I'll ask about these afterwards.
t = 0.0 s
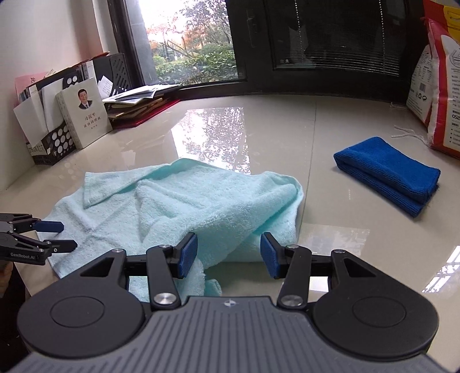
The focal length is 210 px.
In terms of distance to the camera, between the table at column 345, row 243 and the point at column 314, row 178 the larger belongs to the point at column 314, row 178.
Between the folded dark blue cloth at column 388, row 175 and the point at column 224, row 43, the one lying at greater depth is the point at column 224, row 43.
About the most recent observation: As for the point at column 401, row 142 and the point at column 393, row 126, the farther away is the point at column 393, row 126.
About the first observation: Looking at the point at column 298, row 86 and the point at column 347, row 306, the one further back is the point at column 298, row 86.
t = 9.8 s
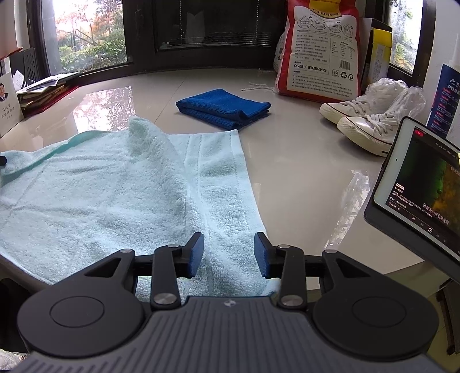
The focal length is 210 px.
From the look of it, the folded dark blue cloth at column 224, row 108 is 37.9 cm from the camera.
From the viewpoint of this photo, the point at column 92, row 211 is 22.1 cm away.
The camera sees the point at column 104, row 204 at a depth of 23.1 cm.
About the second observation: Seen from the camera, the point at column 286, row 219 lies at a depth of 22.3 cm.
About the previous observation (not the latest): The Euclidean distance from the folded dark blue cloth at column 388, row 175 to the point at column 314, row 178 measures 11.3 cm.
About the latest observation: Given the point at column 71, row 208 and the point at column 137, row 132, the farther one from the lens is the point at column 137, row 132.
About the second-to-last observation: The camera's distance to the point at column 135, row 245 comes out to 23.7 cm.
